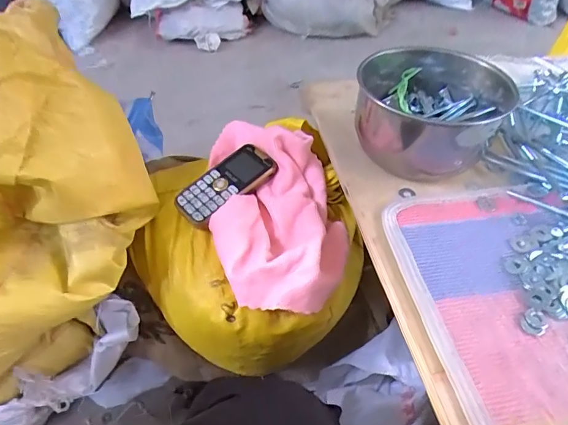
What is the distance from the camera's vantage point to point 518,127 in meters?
0.557

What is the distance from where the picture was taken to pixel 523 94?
61.7 centimetres

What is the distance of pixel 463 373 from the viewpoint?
1.010ft

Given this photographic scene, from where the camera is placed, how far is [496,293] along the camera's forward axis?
1.186 feet

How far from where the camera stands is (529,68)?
2.244ft

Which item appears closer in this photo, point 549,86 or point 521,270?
point 521,270

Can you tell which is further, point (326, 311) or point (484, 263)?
point (326, 311)

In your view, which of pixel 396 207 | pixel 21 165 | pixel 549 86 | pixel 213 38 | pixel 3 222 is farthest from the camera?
pixel 213 38

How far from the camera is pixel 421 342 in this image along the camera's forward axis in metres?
0.334

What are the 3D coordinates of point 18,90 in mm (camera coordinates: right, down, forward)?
(-243, -112, 378)

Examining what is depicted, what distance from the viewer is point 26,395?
18.66 inches

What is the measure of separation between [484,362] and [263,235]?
24.8 centimetres

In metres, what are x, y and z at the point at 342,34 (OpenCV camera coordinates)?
(0.364, -1.115, 2.588)

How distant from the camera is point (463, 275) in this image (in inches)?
14.62

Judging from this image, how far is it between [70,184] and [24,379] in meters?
0.247

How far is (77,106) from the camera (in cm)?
39.4

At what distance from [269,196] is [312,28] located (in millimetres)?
2207

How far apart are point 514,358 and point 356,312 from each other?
0.855 ft

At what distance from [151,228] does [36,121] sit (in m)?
0.178

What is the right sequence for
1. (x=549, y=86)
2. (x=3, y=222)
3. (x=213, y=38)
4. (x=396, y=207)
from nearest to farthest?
(x=396, y=207) → (x=3, y=222) → (x=549, y=86) → (x=213, y=38)

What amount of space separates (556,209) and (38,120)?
20.61 inches

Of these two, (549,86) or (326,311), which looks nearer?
(326,311)

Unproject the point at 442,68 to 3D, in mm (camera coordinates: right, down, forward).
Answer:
(184, -168, 482)
